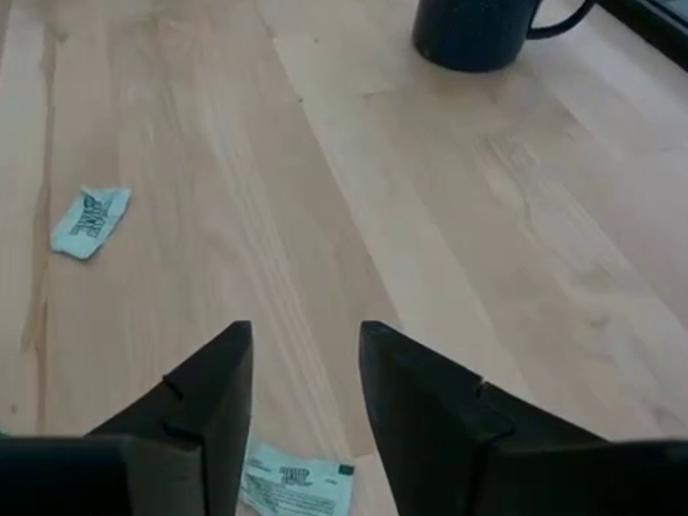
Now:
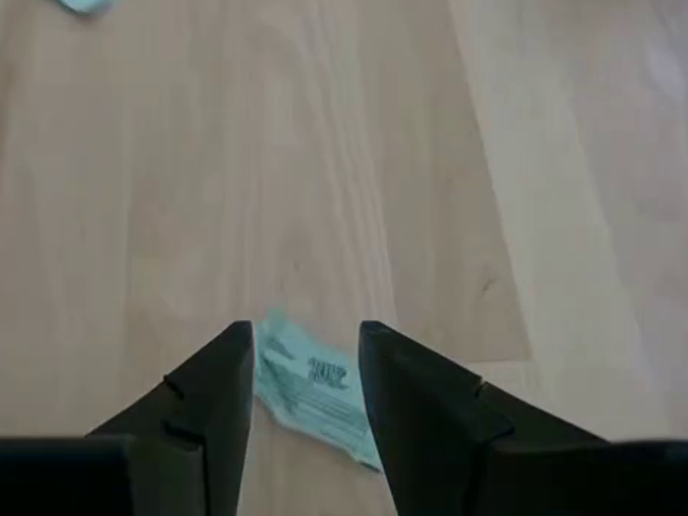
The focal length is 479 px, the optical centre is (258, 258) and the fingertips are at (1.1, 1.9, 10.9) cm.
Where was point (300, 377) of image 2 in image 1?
[276, 484]
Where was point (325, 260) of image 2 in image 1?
[280, 390]
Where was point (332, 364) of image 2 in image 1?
[298, 467]
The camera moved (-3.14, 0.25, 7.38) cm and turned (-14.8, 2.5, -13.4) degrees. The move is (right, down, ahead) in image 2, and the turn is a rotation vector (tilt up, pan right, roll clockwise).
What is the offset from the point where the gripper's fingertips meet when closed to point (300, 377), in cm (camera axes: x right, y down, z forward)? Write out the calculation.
In image 1: (276, 484)
Lens distortion: small
With the camera's turn undone = (276, 484) rotated by (14.8, -2.5, 13.4) degrees = (220, 343)
Disparity in x = 220 − 300 = -80 px
Pixels from centre = 220 − 258 = -38 px
Depth = (focal length × move right − pixels from centre × move ahead) ÷ disparity = (479 × (-3.14) − (-38) × 7.38) ÷ (-80) = (-1504.06 − (-280.44)) ÷ (-80) = -1223.62 ÷ (-80) = 15.3 cm
Right of the camera = (x − centre x) × depth ÷ focal length = (300 − 258) × 15.3 ÷ 479 = 1.3 cm
Down from the camera = (y − centre y) × depth ÷ focal length = (377 − 258) × 15.3 ÷ 479 = 3.8 cm
Offset = (right, down, depth) − fingertips = (1.3, 3.8, 15.3) − (1.1, 1.9, 10.9) = (0.2, 1.9, 4.4) cm
Would closing now pinch that exact spot? no
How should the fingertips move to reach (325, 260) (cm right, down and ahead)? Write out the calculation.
In image 1: (280, 390)
Lens distortion: small
With the camera's turn undone = (280, 390) rotated by (14.8, -2.5, 13.4) degrees = (243, 263)
Disparity in x = 243 − 325 = -82 px
Pixels from centre = 243 − 258 = -15 px
Depth = (focal length × move right − pixels from centre × move ahead) ÷ disparity = (479 × (-3.14) − (-15) × 7.38) ÷ (-82) = (-1504.06 − (-110.7)) ÷ (-82) = -1393.36 ÷ (-82) = 17.0 cm
Right of the camera = (x − centre x) × depth ÷ focal length = (325 − 258) × 17.0 ÷ 479 = 2.4 cm
Down from the camera = (y − centre y) × depth ÷ focal length = (260 − 258) × 17.0 ÷ 479 = 0.1 cm
Offset = (right, down, depth) − fingertips = (2.4, 0.1, 17.0) − (1.1, 1.9, 10.9) = (1.3, -1.8, 6.1) cm
Would closing now pinch that exact spot? no
